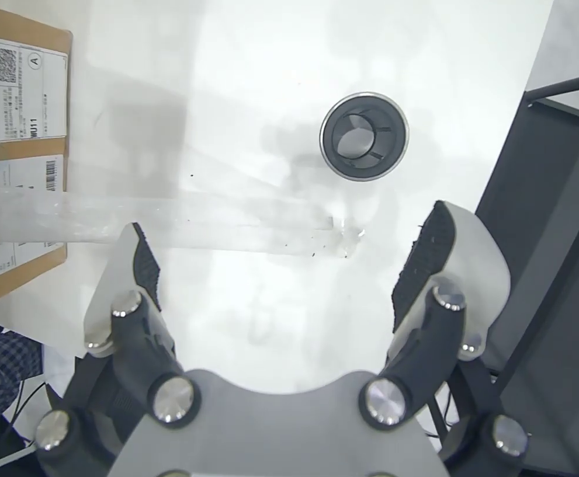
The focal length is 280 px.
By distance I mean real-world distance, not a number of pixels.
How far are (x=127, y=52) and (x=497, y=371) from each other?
1.218 metres

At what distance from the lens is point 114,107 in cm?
23.6

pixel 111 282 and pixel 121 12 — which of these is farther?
pixel 121 12

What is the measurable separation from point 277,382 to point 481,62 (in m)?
0.363

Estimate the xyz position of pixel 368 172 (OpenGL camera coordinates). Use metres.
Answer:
(0.046, 0.039, -0.164)

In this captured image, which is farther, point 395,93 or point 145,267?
point 395,93

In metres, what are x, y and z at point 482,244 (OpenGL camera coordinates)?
(0.058, -0.002, -0.082)

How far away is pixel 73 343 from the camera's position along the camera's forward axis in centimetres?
34.9

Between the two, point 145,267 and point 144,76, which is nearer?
point 145,267

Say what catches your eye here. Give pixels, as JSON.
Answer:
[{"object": "dark hollow cylinder", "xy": [364, 143]}]

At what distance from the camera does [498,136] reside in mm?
204

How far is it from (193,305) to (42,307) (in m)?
0.203

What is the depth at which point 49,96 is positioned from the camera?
0.214 m

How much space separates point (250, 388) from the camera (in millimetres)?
336

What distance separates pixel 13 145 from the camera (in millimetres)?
200

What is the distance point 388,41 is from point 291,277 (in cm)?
21.7

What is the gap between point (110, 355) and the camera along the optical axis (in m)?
0.082

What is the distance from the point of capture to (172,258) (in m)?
0.287
